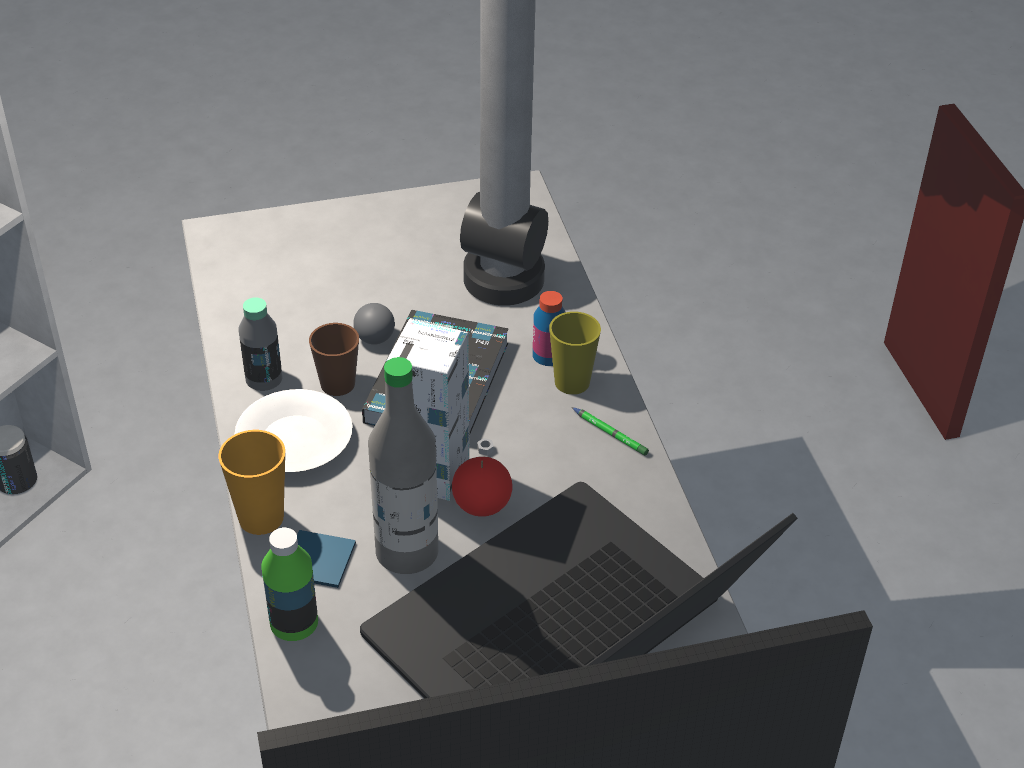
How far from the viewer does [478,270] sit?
88.41 inches

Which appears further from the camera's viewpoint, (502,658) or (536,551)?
(536,551)

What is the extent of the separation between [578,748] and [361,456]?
0.632 metres

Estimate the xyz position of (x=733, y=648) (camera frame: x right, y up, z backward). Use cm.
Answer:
(20.5, -24.5, -147.1)

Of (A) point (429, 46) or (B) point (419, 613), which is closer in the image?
(B) point (419, 613)

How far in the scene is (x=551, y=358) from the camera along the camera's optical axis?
84.45 inches

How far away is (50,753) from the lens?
2711 millimetres

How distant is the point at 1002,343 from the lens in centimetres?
350.6

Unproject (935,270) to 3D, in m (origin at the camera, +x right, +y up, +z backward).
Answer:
(0.853, 0.228, -3.199)

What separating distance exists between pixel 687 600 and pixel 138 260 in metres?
2.376

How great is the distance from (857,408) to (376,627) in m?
1.786

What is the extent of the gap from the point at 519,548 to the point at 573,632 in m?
0.140

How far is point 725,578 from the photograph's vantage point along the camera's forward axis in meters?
1.693

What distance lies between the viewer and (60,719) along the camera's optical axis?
2.761 m

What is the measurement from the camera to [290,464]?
6.570ft

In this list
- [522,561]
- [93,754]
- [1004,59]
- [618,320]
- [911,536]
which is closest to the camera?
[522,561]

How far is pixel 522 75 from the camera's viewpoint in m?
2.017

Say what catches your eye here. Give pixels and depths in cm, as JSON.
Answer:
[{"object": "bottle", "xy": [259, 346], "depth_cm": 205.8}, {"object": "ball", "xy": [374, 323], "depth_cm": 214.2}]
